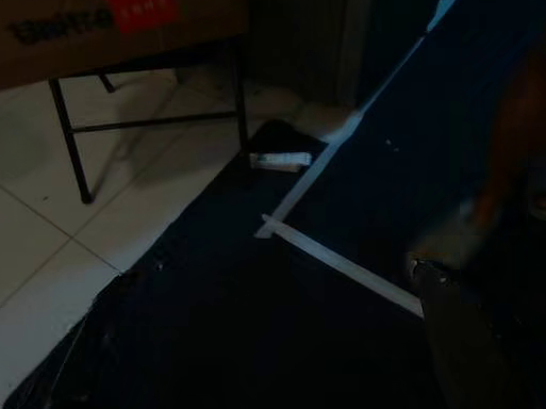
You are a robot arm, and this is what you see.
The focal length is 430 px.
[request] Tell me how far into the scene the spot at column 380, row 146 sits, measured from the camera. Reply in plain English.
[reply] It's 1034 millimetres away.
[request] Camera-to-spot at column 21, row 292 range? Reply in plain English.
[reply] Looks like 871 millimetres.
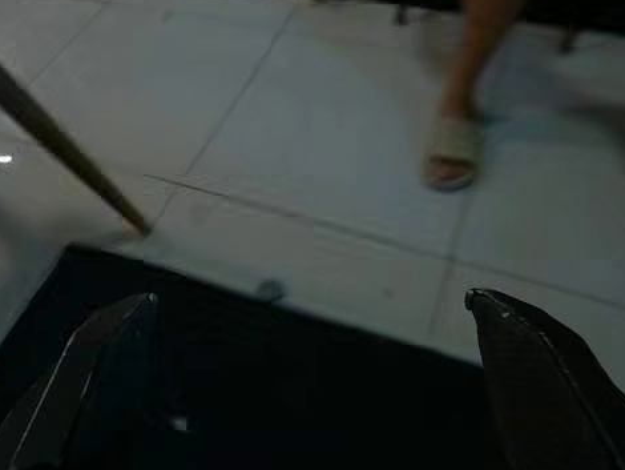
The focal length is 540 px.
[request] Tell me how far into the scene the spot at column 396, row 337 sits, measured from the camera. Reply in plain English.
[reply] It's 866 millimetres away.
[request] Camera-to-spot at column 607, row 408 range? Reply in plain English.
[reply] Looks like 76 millimetres.
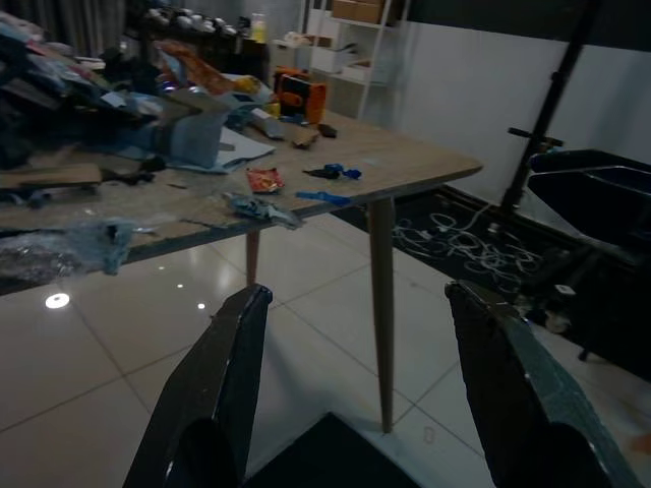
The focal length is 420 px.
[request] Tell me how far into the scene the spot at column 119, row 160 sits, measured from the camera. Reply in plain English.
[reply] It's 518 millimetres away.
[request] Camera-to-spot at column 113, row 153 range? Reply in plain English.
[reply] Looks like 533 millimetres.
